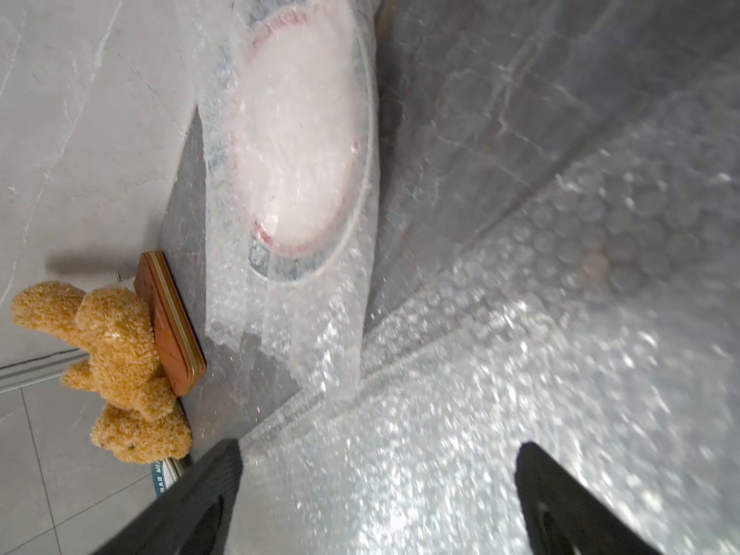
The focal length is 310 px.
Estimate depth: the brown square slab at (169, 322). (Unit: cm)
44.0 centimeters
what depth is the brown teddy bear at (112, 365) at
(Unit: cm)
47.1 centimeters
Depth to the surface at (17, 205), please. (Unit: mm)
388 millimeters
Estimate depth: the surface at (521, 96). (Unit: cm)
13.9 centimeters
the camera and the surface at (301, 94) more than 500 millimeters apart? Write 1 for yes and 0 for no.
0
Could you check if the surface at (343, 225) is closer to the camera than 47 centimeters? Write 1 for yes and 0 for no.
1
